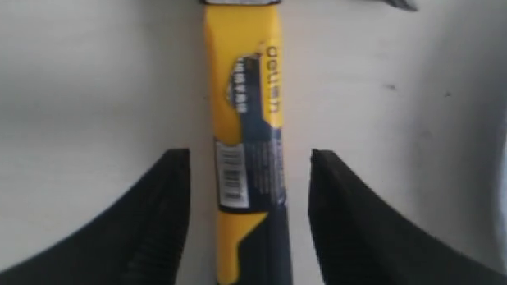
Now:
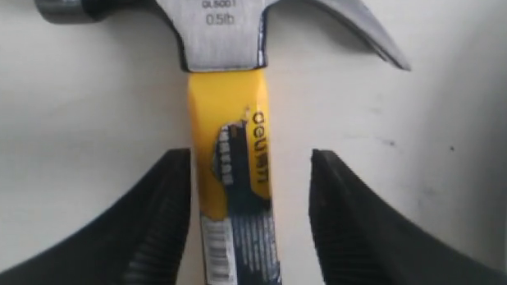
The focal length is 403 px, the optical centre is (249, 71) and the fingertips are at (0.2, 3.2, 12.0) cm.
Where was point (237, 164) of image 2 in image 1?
[251, 95]
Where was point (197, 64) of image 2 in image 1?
out of view
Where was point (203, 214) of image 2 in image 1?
[218, 140]
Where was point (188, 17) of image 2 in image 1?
out of view
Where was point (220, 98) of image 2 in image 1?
[235, 30]
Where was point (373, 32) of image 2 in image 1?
out of view
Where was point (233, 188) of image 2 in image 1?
[246, 116]
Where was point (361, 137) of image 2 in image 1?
[364, 80]
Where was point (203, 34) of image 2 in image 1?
out of view
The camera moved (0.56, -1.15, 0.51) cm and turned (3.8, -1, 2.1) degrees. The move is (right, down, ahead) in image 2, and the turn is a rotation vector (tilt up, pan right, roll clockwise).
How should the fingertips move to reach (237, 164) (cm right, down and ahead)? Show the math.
Same point in image 1: (251, 95)
Lens distortion: small
With the camera's turn undone = (251, 95) rotated by (-3.8, 1, -2.1) degrees = (259, 122)
Disparity in y = 122 - 164 = -42 px
Pixels from centre = 122 - 71 = 51 px
Depth = (focal length × move down - pixels from centre × move ahead) / disparity = (403 × (-1.15) - 51 × 0.51) / (-42) = (-463.45 - 26.01) / (-42) = -489.46 / (-42) = 11.7 cm
Right of the camera = (x - centre x) × depth / focal length = (237 - 249) × 11.7 / 403 = -0.3 cm
Down from the camera = (y - centre y) × depth / focal length = (164 - 71) × 11.7 / 403 = 2.7 cm
Offset = (right, down, depth) - fingertips = (-0.3, 2.7, 11.7) - (0.2, 3.2, 12.0) = (-0.5, -0.5, -0.3) cm
Between the fingers? yes
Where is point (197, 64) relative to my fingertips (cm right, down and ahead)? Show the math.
Same point in image 1: out of view, so can't triangulate
Estimated depth ≈ 11.0 cm
Right of the camera = (x - centre x) × depth / focal length = (197 - 249) × 11.0 / 403 = -1.4 cm
Down from the camera = (y - centre y) × depth / focal length = (64 - 71) × 11.0 / 403 = -0.2 cm
Offset = (right, down, depth) - fingertips = (-1.4, -0.2, 11.0) - (0.2, 3.2, 12.0) = (-1.6, -3.4, -1.0) cm
Between the fingers? no
